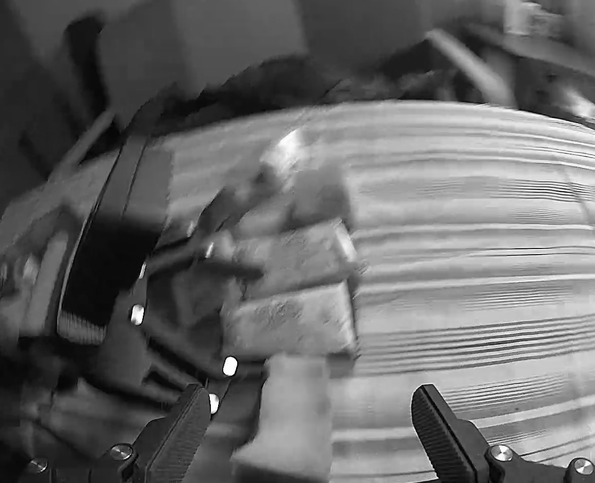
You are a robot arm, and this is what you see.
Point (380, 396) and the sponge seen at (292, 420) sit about 73 mm from each other.
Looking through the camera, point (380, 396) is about 194 mm away.
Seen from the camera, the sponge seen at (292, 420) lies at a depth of 156 mm.
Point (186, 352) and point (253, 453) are 68 mm apart.
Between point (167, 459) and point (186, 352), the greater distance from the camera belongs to point (186, 352).
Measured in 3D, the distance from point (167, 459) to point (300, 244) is 221 mm.
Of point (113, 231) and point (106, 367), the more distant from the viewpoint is point (106, 367).
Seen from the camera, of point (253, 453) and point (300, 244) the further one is point (300, 244).
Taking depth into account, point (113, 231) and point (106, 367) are 78 mm apart.
